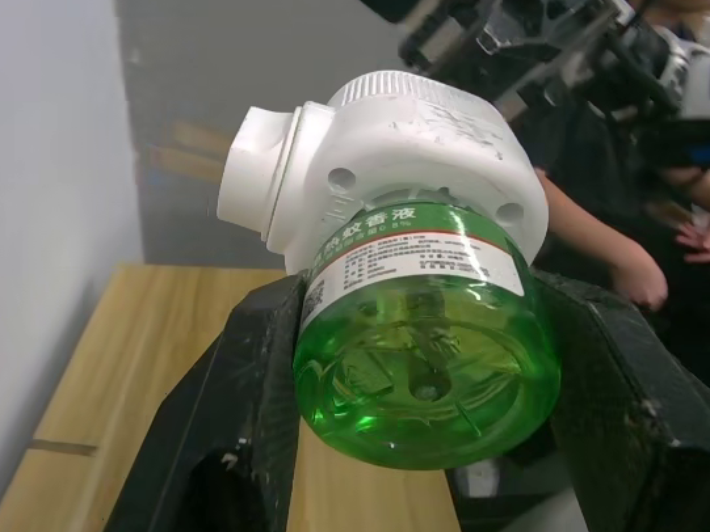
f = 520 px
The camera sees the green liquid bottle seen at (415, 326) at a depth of 74 millimeters.
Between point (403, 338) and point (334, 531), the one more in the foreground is point (403, 338).
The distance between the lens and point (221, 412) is 62 millimeters.
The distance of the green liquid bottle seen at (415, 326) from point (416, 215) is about 21 millimeters.
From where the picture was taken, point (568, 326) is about 77 millimeters away.
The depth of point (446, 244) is 78 millimeters.
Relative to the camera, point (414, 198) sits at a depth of 98 millimeters.
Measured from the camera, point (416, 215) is 86 millimeters away.
